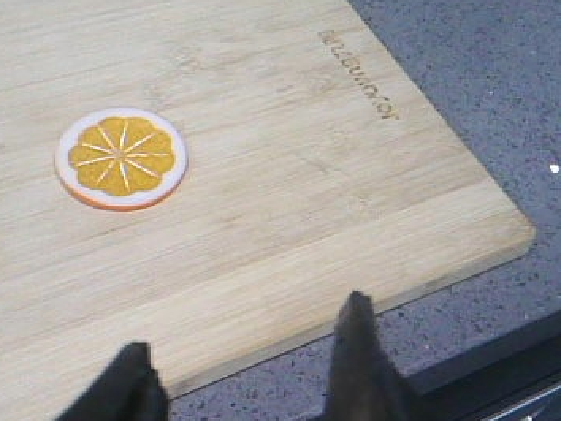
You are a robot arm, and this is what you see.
how far behind point 368,260, depth-wise, is point 519,141?
(A) 6.8 centimetres
(B) 4.0 centimetres
=> A
how far behind point 251,318, depth-wise, is point 357,87?
(A) 12.8 centimetres
(B) 8.7 centimetres
=> B
Estimate the distance between the camera and point 553,285.
(A) 148.7 centimetres
(B) 72.3 centimetres
(C) 35.2 centimetres
=> C
How far off is point 64,371 from whoever took this picture?
(A) 84.2 centimetres
(B) 28.5 centimetres
(C) 144.8 centimetres
(D) 48.9 centimetres
=> B
Give me the direct distance from point 251,318 to point 286,356.
=> 2.2 centimetres
distance camera point 286,356
(A) 14.5 centimetres
(B) 31.5 centimetres
=> B
